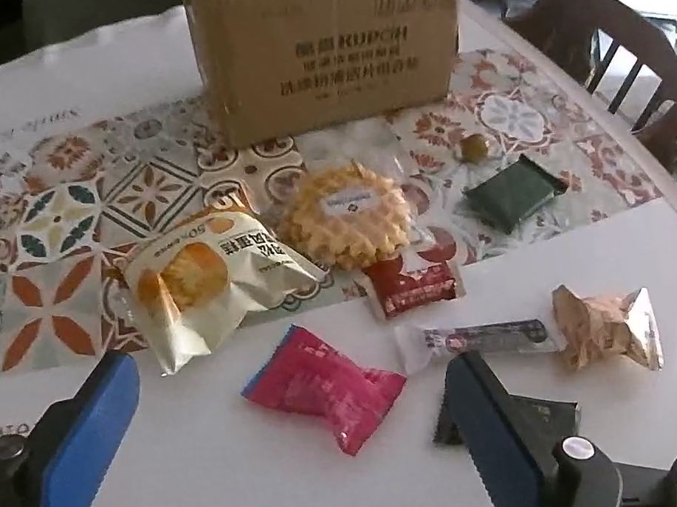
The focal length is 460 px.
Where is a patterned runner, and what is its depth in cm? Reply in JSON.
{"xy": [1, 251], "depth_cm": 35.0}
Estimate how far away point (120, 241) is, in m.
0.346
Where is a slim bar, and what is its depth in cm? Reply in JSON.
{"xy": [480, 337], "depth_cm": 25.6}
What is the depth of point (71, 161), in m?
0.421
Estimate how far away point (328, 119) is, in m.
0.407
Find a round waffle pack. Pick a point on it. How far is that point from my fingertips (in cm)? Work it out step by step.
Where the fingertips would meet: at (290, 354), depth ≈ 13.1 cm
Round waffle pack: at (351, 212), depth ≈ 31.2 cm
Ahead = object depth - fingertip depth = 31.2 - 13.1 = 18.1 cm
Right of the fingertips ≈ 4.2 cm
Down from the fingertips ≈ -5.1 cm
Distance = sqrt(ahead^2 + right^2 + down^2) = sqrt(18.1^2 + 4.2^2 + (-5.1)^2) = 19.3 cm
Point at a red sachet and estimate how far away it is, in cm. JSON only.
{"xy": [414, 283], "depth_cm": 28.1}
